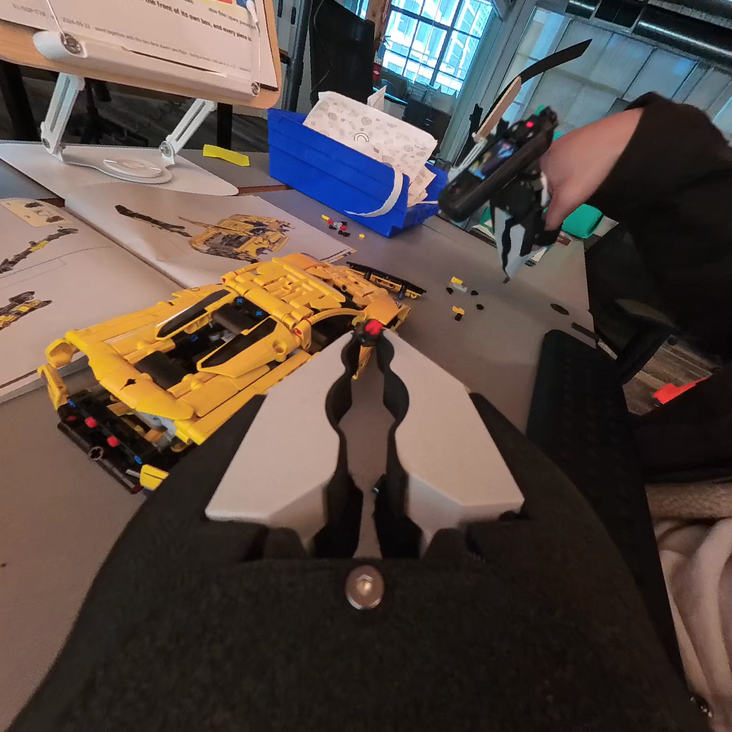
Seen from the camera, the instruction sheet @ x=146, y=32 lies further off than the yellow lego car @ x=221, y=352 by about 0.13 m.
The blue bin @ x=341, y=173 lies at a distance from the yellow lego car @ x=221, y=352 of about 0.47 m.
Depth-wise, the grey table @ x=508, y=352 exceeds the surface at x=154, y=533 by 0.33 m.
When the open instruction booklet @ x=92, y=277 and the blue bin @ x=341, y=173 are compared by distance to the camera, the closer is the open instruction booklet.
From the viewpoint of this photo, the surface at x=551, y=286 is 0.65 m away.
In the real scene, the surface at x=290, y=591 and the open instruction booklet @ x=92, y=277 are separated by 0.30 m, point to point.
Of the pair the surface at x=406, y=291 and the surface at x=167, y=434, the one farther out is the surface at x=406, y=291.
The camera is separated from the surface at x=567, y=315 by 0.55 m.
